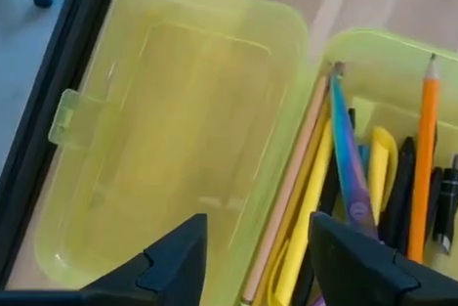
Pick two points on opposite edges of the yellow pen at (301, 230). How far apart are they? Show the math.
Real size ≈ 12.3 cm
Endpoints: (280, 304), (331, 128)
Size in pixels = sqrt((331 - 280)^2 + (304 - 128)^2) = 183 px
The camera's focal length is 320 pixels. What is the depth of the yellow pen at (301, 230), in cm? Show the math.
Distance from the camera = focal length * real size / size in pixels = 320 * 12.3 / 183 = 21.5 cm
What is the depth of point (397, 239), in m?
0.202
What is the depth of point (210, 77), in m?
0.228
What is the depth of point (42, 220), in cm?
24.1
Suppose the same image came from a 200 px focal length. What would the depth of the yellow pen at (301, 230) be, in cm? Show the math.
Distance from the camera = focal length * real size / size in pixels = 200 * 12.3 / 183 = 13.4 cm
